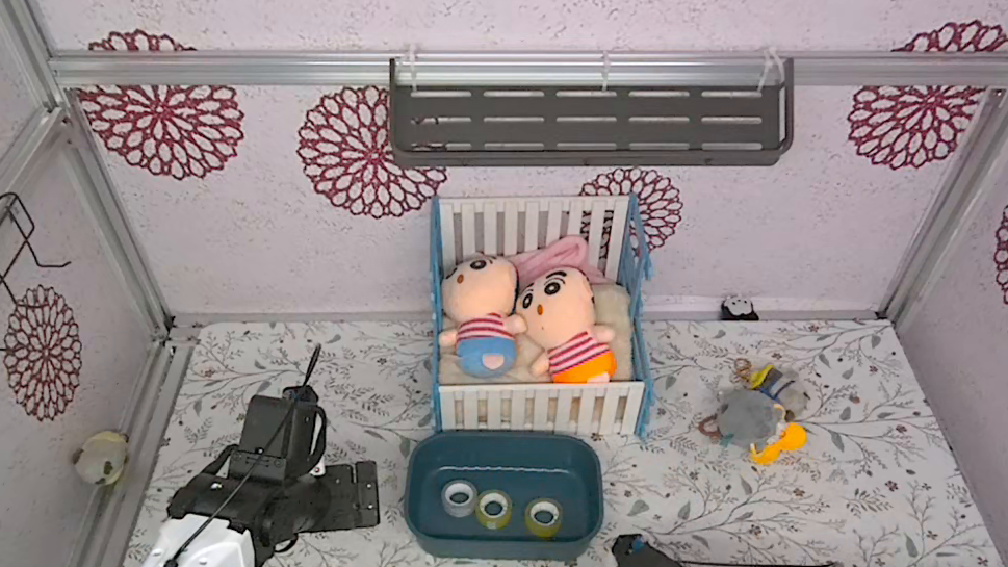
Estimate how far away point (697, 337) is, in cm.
122.8
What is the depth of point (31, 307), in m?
0.949
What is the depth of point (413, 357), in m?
1.191
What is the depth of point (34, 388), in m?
0.961
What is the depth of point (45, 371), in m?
0.983
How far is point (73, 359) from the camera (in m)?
1.048
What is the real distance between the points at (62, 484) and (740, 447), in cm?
90.8
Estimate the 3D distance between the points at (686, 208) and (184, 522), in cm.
85.6
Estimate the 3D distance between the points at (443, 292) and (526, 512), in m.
0.329
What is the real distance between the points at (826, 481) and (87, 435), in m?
1.015
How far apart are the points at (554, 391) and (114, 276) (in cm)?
69.1
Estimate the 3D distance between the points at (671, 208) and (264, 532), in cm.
80.3
